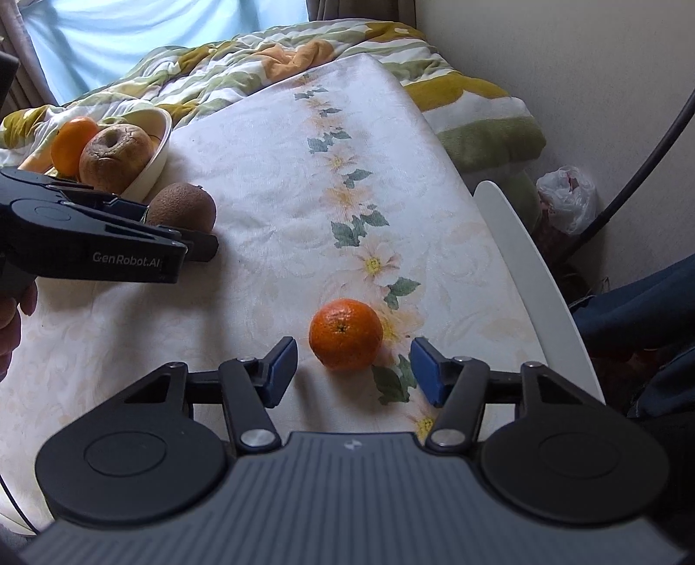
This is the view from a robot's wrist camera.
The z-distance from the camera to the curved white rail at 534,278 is six inches.
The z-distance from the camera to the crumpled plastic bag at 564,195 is twenty-two inches.
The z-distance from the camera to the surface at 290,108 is eleven inches.
